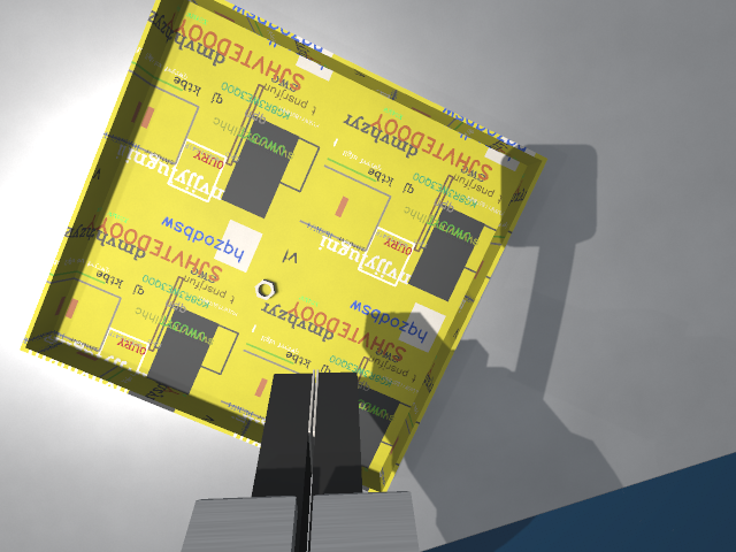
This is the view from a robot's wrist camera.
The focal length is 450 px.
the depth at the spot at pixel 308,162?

242 millimetres from the camera.

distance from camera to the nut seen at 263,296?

It's roughly 245 millimetres from the lens.

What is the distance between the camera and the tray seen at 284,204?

Around 244 millimetres.

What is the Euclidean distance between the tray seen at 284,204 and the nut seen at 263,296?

About 51 millimetres apart.

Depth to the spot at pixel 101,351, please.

It's roughly 249 millimetres from the lens.

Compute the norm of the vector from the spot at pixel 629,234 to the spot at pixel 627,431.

About 117 millimetres, straight-line.

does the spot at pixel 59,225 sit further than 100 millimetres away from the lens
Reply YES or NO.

YES.

